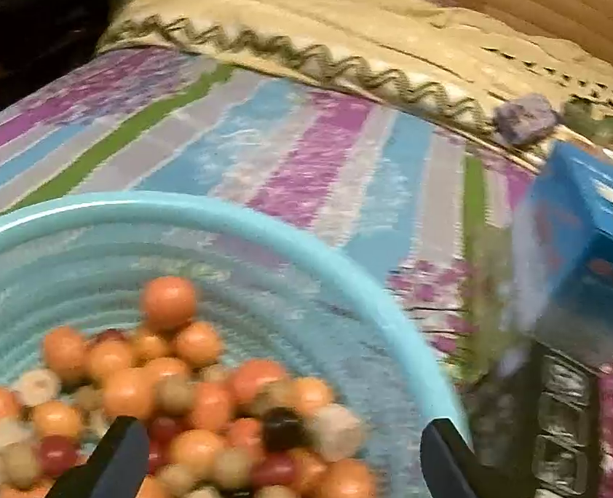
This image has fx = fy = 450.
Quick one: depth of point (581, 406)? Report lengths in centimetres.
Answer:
24.7
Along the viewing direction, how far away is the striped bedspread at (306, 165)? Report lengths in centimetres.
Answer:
58.7
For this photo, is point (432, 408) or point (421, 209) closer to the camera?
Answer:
point (432, 408)
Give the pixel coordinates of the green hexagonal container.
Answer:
not found
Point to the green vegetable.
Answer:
green vegetable not found
